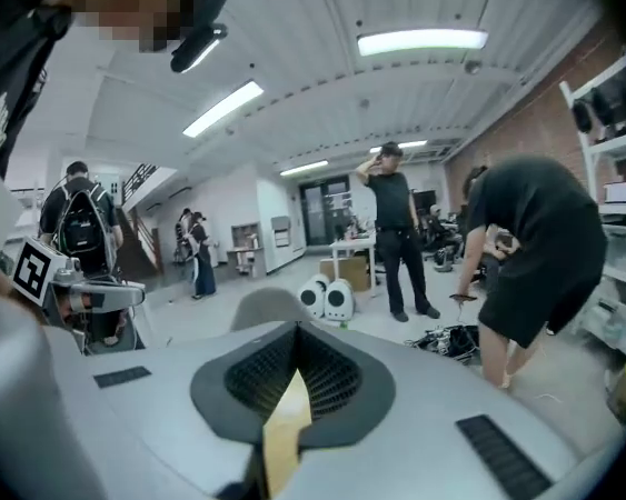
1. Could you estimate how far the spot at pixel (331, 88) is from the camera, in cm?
about 169.2 centimetres
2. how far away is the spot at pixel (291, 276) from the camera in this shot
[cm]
about 396.2 centimetres
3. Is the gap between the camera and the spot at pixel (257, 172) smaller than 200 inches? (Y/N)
Y
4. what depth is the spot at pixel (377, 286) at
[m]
about 2.704 metres
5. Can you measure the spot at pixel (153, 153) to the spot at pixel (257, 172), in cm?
about 244.5 centimetres
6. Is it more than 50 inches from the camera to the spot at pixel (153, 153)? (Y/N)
Y
